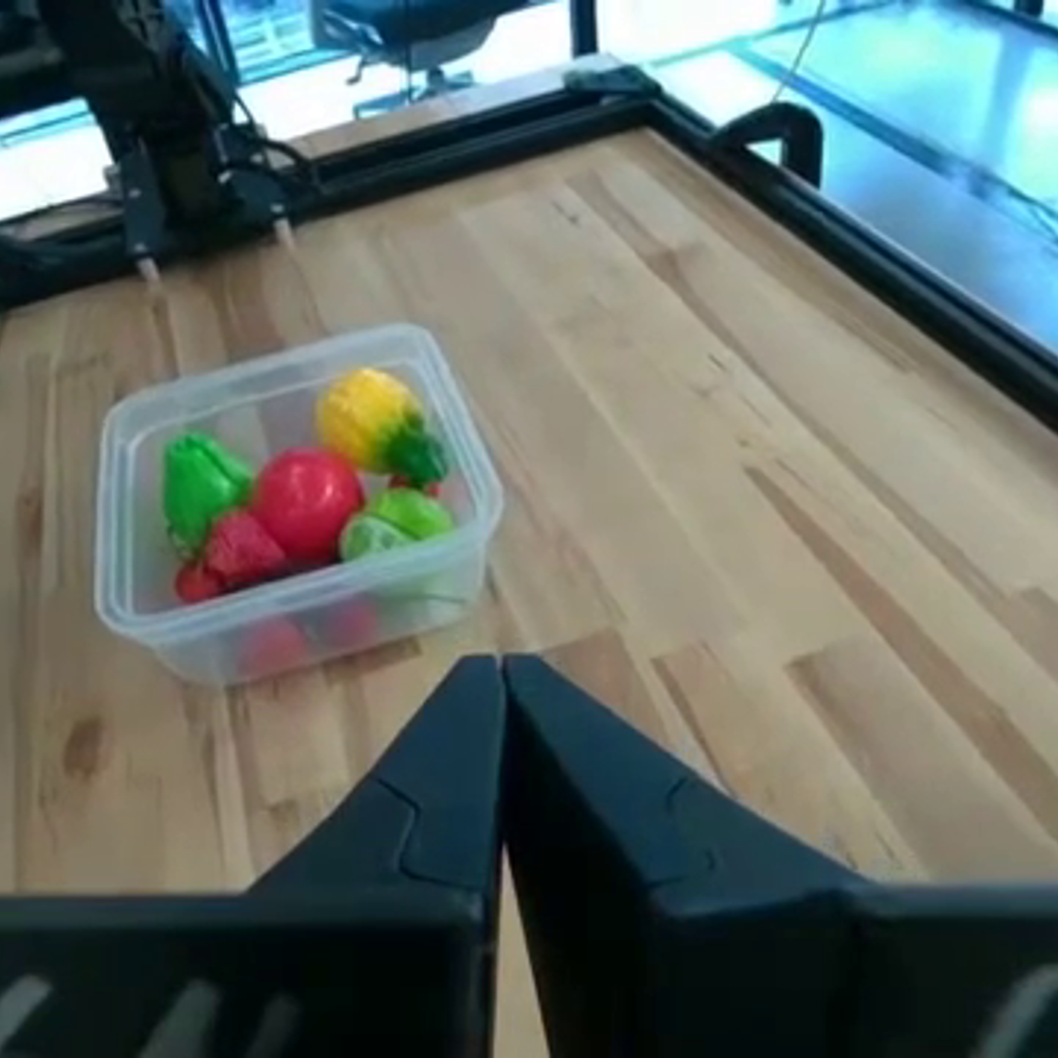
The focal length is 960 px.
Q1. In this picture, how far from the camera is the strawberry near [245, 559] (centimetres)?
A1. Close to 43.5 centimetres.

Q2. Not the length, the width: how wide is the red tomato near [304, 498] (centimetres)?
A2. About 4.7 centimetres, judging by the image.

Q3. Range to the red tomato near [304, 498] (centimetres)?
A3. It's about 43.4 centimetres away.

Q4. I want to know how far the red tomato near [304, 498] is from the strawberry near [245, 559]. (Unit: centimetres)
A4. The distance is about 3.9 centimetres.

